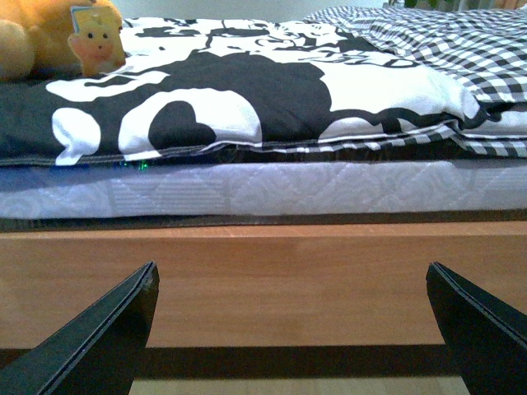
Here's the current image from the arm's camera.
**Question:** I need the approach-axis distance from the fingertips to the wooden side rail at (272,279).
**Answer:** about 0.159 metres

